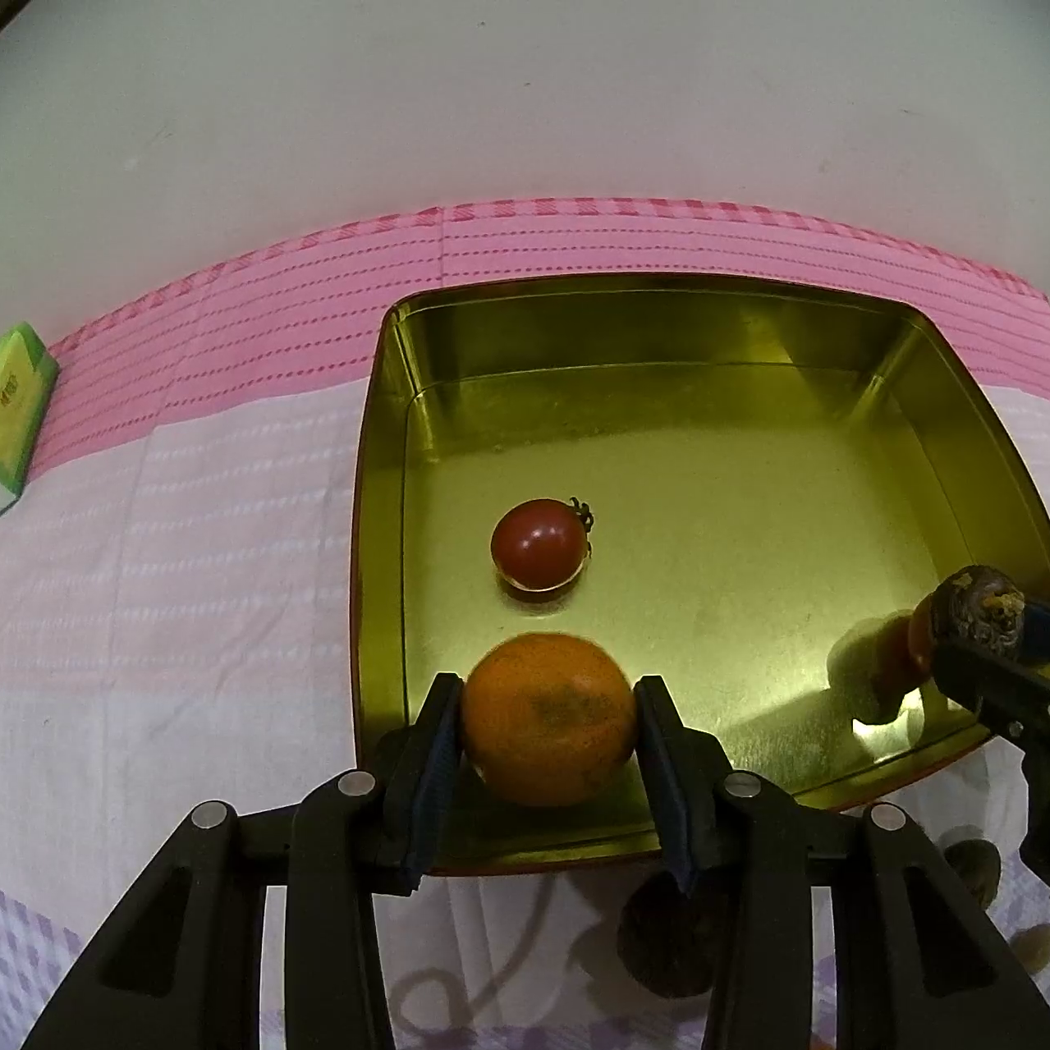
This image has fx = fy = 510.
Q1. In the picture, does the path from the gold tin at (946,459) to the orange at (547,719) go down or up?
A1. down

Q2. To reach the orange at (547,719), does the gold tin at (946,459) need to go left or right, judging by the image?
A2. left

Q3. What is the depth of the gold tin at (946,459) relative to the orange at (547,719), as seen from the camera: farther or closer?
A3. farther

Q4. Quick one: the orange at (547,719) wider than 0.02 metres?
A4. yes

